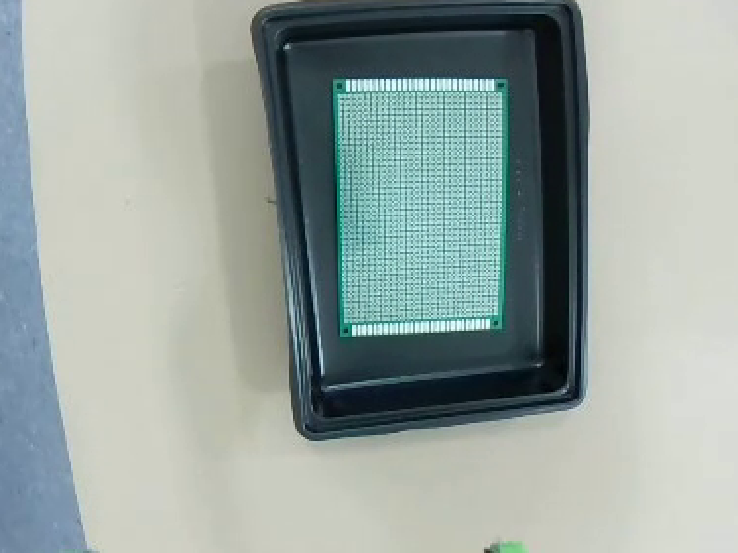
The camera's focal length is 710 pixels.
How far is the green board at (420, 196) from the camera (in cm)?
33.0
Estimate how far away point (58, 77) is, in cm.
29.5
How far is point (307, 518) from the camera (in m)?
0.374
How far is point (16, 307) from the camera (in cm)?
121.9
